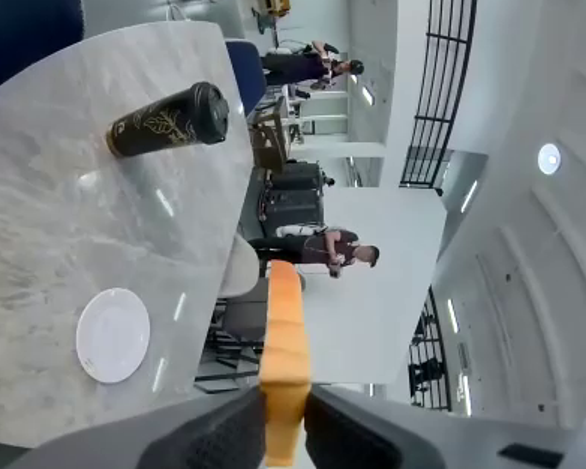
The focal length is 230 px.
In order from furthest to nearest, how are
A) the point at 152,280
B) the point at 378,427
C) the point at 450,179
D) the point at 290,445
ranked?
the point at 450,179 > the point at 152,280 > the point at 290,445 > the point at 378,427

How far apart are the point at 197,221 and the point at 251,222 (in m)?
2.76

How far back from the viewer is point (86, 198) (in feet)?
0.77

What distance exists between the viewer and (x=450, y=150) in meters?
4.05

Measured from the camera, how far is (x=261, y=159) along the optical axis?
7.667 ft

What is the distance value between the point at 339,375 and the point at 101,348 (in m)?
2.90

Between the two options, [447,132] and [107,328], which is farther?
[447,132]

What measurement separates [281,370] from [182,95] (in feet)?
1.03

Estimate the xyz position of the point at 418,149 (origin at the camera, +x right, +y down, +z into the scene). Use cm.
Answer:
(244.3, -172.6, 414.3)

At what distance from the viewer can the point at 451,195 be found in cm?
479.7

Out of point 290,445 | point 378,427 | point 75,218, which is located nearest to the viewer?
point 378,427

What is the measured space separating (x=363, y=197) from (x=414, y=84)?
7.032 feet

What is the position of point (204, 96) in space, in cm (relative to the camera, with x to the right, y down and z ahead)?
(-10.1, -16.8, 24.5)

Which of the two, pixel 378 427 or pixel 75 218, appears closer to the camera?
pixel 378 427

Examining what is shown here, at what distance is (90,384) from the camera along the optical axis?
0.645ft

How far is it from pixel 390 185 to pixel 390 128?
1209mm

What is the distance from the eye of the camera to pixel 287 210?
353.4cm

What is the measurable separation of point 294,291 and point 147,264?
0.34 metres

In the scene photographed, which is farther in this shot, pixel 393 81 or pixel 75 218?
pixel 393 81

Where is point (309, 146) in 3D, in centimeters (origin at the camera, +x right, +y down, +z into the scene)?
(32.4, -171.5, 434.8)

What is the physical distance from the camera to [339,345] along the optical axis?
269.1 centimetres

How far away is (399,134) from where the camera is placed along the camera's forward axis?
154.53 inches

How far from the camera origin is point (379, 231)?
3.77m
